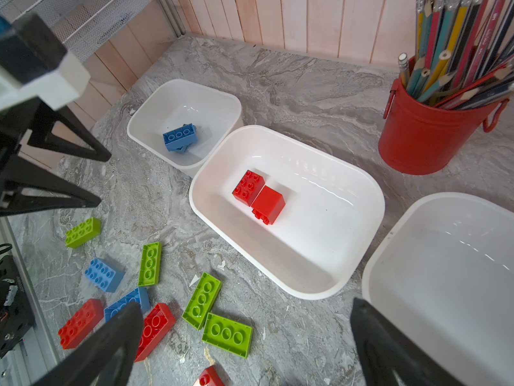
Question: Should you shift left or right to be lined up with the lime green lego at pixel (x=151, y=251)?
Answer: left

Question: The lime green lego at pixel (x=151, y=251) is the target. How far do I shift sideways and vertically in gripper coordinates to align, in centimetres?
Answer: left: 17.0, down: 16.7

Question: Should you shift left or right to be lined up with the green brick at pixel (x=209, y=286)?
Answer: left

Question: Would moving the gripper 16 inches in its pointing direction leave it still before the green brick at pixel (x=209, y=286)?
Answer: No.

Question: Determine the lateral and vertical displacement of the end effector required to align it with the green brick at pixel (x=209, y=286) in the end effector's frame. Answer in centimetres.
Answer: left: 5.9, down: 17.1

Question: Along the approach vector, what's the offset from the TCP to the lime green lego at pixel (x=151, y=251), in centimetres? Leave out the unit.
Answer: 22.7

